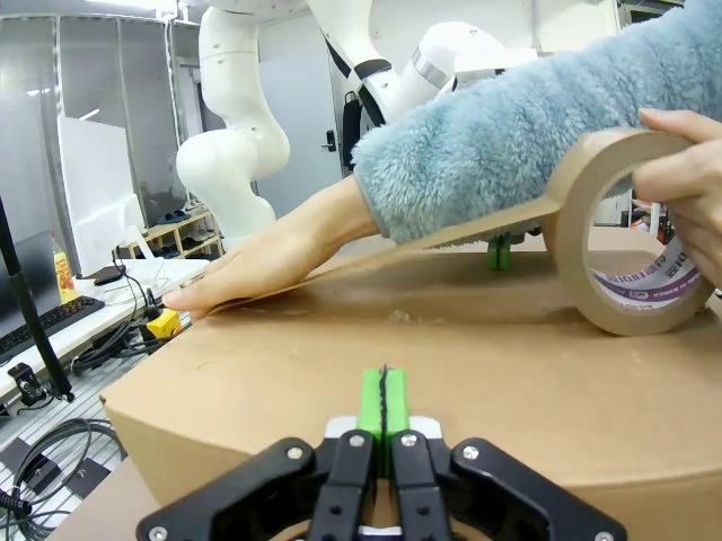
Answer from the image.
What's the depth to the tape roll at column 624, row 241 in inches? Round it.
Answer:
13 inches.
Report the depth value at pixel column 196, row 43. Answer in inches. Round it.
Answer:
126 inches.
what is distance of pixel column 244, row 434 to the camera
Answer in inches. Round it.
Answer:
6 inches.
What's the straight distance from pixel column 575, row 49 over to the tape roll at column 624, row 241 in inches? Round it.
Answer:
157 inches.
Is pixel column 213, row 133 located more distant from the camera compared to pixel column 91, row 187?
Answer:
No.
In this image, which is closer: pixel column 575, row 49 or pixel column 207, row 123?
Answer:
Pixel column 575, row 49.
